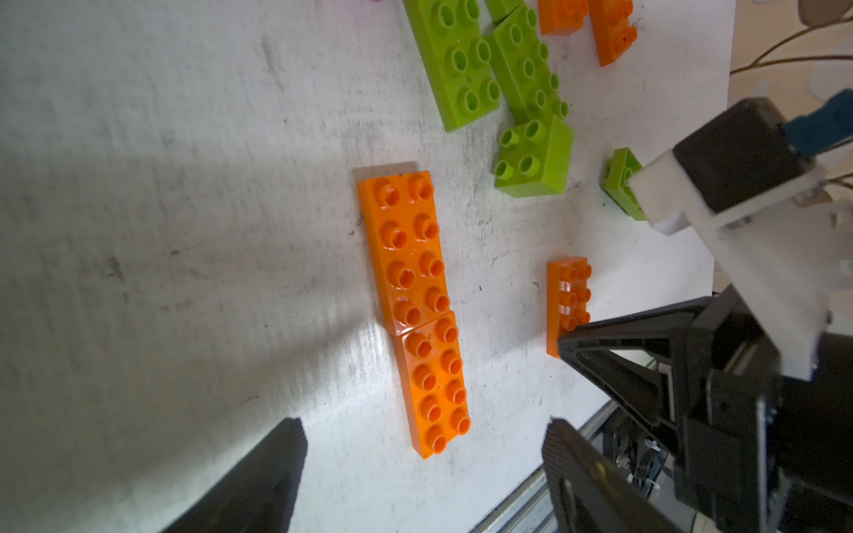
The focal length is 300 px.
which direction does the lime green studded plastic brick at 454,49 need to be dragged to reach the green cube at 623,165, right or left?
A: right B: left
Answer: A
If the robot picked up the green cube at 623,165 and carried it over to the lime green studded plastic brick at 454,49, would it move up or down in the image?
A: up B: down
Answer: A
To end up at the lime green studded plastic brick at 454,49, does the green cube at 623,165 have to move farther from the camera or closer to it?
A: closer B: farther
Answer: A
